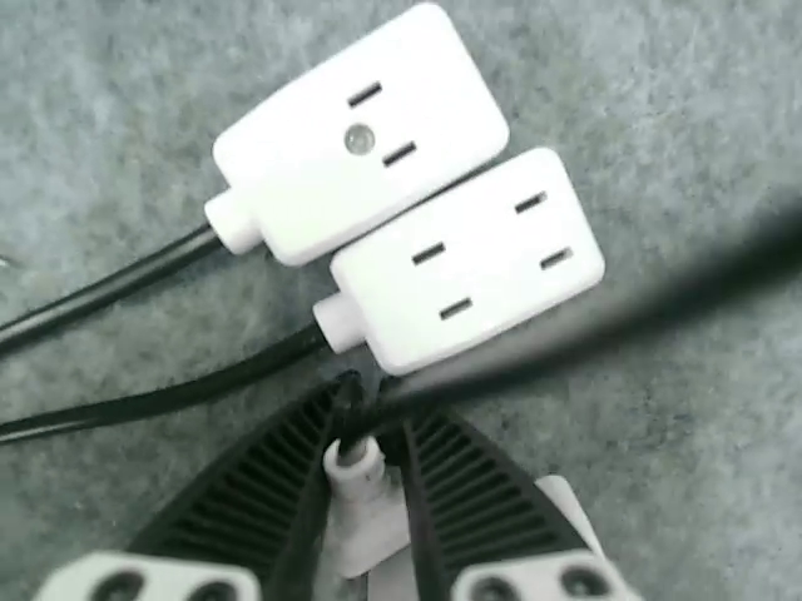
how far is it the white plug at (354, 482) to the outlet socket at (464, 263)
I need it in cm. A rough figure will do. Reply in plain English.
=> Approximately 5 cm.
How much jaw opening does the outlet socket require? I need it in cm. A rough figure will do. Reply in plain English.
=> It measures about 3 cm.
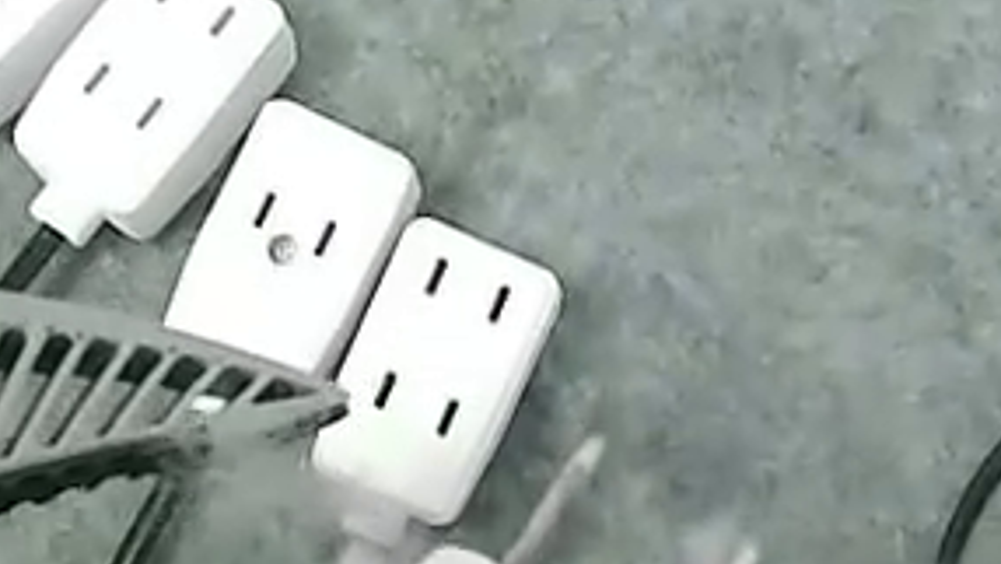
How much jaw opening does the end socket require? I need it in cm. A rough figure will do. Reply in plain English.
=> It measures about 3 cm.
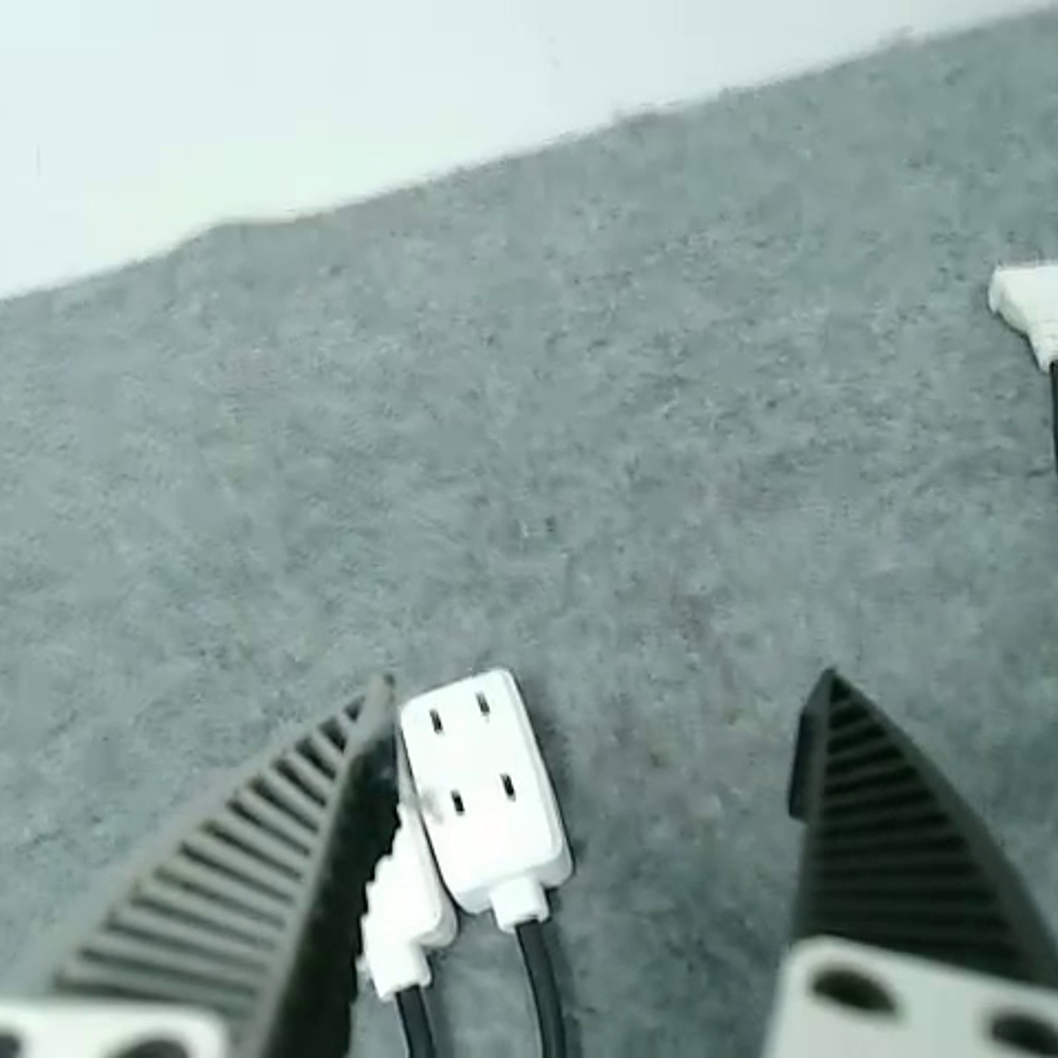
How much jaw opening does the white outlet socket require? I need it in cm. A rough figure will do. Reply in plain English.
=> It measures about 3 cm.
